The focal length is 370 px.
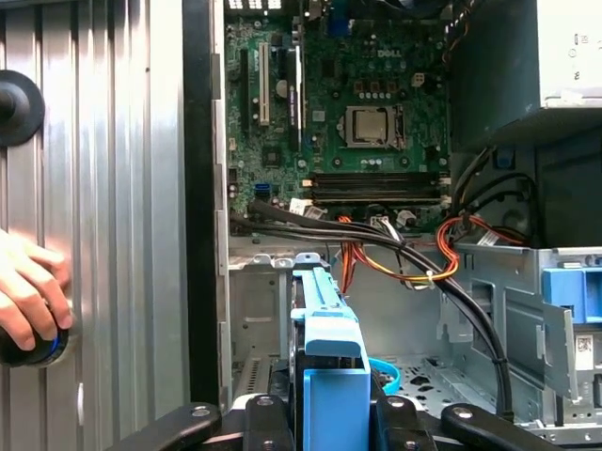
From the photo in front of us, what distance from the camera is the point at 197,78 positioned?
0.247 meters

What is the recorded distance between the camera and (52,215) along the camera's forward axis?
413 millimetres

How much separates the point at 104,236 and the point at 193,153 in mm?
232

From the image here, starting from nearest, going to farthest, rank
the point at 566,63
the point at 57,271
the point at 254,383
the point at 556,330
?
the point at 556,330
the point at 566,63
the point at 254,383
the point at 57,271

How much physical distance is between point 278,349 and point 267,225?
0.156 m

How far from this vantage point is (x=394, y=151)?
0.410 metres

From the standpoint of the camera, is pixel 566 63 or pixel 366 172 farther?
pixel 366 172

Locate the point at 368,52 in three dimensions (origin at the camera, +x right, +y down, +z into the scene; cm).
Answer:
(7.3, -19.7, 40.9)

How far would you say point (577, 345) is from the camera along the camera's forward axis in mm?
267

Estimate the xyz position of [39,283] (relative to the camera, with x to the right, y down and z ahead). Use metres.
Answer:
(-0.262, 0.053, 0.367)

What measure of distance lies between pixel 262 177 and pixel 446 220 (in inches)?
7.83

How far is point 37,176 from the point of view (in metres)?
0.413

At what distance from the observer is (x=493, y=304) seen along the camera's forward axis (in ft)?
1.082

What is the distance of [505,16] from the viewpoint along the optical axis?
313 millimetres

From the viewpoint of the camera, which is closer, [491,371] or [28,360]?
[491,371]

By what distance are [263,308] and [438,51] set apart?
1.141 feet

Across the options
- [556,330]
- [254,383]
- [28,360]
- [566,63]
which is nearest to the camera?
[556,330]

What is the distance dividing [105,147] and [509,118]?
0.410 m

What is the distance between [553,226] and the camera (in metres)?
0.395

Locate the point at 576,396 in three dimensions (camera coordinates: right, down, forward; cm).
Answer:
(17.8, 10.8, 23.9)

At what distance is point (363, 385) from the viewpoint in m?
0.113

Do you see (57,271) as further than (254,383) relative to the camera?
Yes

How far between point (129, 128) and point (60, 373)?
0.286 meters
